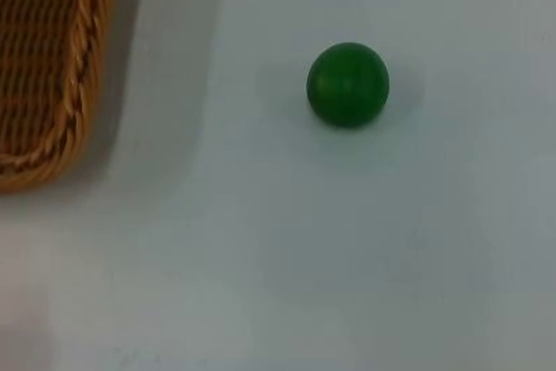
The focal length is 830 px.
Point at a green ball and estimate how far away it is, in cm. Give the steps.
Pixel: (347, 84)
Edge pixels: (348, 43), (348, 128)
Size in the image = 128 - 43 = 85 px
Real size ~ 4.4 cm
Depth = focal length * real size / size in the image = 830 * 4.4 / 85 = 43.0 cm
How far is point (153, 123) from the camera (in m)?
0.468
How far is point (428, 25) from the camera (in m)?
0.491
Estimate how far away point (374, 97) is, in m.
0.434
